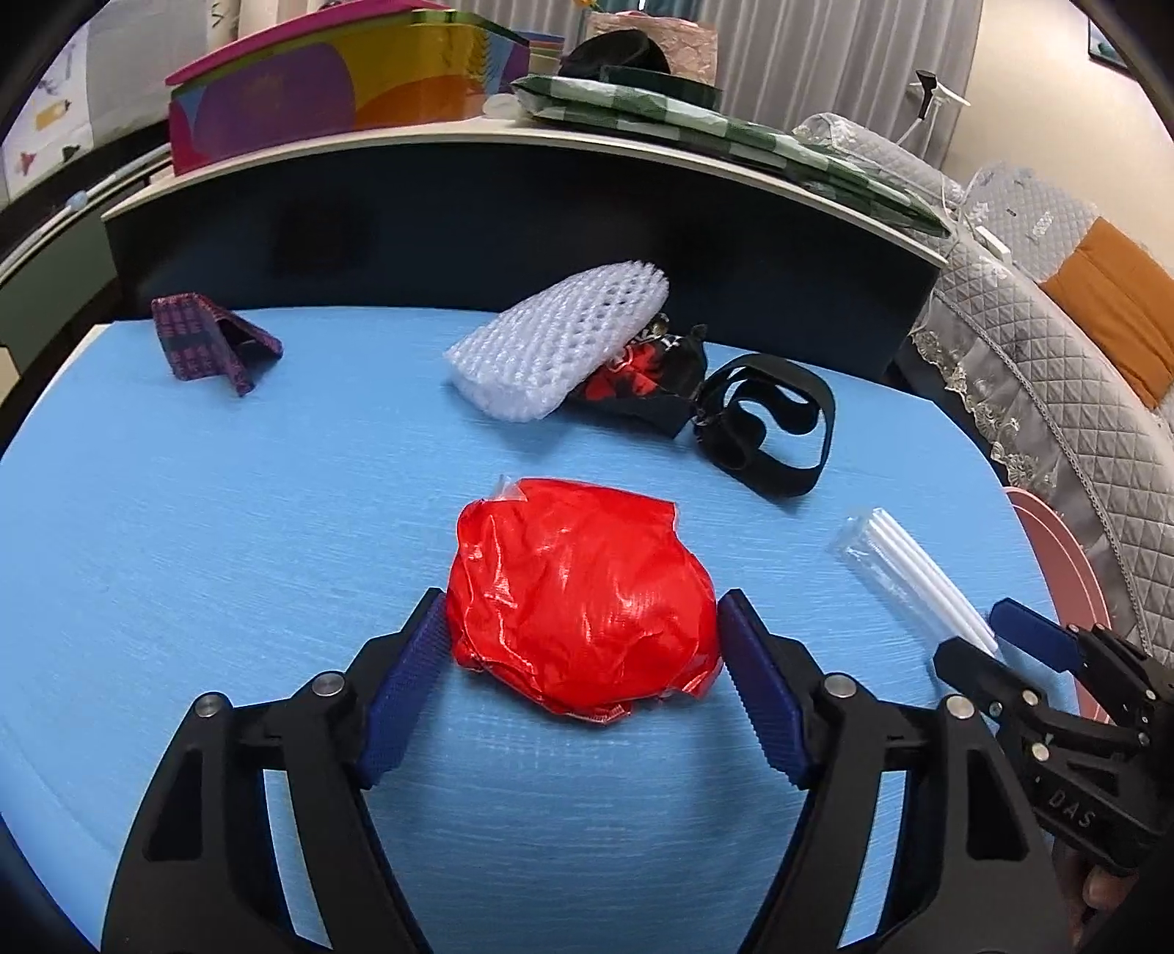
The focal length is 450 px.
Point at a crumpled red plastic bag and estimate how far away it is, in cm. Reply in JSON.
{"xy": [588, 595], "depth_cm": 10.3}
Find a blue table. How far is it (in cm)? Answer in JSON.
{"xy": [221, 551], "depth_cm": 12.2}
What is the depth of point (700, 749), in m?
0.109
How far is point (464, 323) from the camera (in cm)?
22.1
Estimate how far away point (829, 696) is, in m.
0.067
